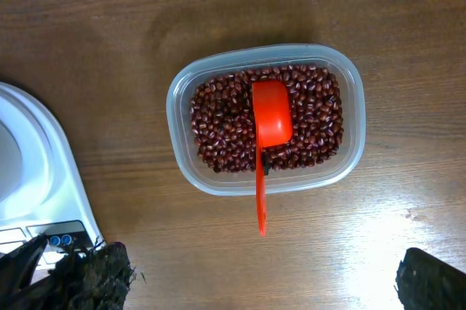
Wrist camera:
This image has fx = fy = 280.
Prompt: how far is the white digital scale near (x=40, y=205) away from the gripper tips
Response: 333 mm

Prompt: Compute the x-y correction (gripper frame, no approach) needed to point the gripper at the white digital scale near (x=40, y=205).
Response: 254 mm to the left / 108 mm down

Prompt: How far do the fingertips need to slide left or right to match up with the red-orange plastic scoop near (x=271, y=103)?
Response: 2 mm to the right

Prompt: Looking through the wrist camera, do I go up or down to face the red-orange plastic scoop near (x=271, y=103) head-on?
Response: up

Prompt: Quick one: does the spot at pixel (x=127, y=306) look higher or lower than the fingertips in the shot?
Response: lower

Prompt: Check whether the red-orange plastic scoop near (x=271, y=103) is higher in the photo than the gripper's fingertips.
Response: yes

